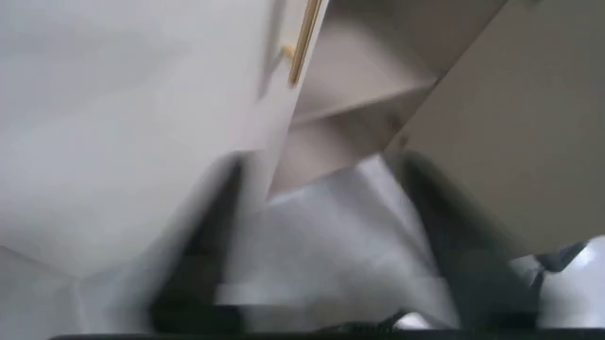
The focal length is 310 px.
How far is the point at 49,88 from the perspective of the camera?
0.208 meters

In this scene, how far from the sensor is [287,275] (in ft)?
2.564

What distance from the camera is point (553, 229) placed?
0.604 m

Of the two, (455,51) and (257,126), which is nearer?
(257,126)

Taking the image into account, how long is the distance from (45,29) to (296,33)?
0.187m

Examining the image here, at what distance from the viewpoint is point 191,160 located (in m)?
0.401

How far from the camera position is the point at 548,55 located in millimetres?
483

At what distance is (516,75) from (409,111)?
246 mm

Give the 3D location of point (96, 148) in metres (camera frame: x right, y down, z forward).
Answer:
(-0.192, -0.023, 0.289)

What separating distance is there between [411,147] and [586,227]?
369 mm

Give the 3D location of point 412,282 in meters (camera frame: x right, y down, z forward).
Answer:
(0.308, 0.303, 0.848)

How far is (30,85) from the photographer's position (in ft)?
0.654

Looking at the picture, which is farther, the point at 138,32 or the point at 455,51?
the point at 455,51

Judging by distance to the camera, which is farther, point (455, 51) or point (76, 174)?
point (455, 51)

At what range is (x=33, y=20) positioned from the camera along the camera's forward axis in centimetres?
17.0

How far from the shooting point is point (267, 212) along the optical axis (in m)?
0.848

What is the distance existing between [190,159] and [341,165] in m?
0.499

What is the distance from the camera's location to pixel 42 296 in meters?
0.524

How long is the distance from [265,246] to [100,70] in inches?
25.43

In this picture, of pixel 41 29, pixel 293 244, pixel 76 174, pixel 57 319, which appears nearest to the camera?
pixel 41 29

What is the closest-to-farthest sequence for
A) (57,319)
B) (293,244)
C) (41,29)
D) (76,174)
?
(41,29)
(76,174)
(57,319)
(293,244)

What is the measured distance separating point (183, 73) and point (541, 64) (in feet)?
1.811

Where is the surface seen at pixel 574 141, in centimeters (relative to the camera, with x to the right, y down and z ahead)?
(45.8, -5.4, 51.0)
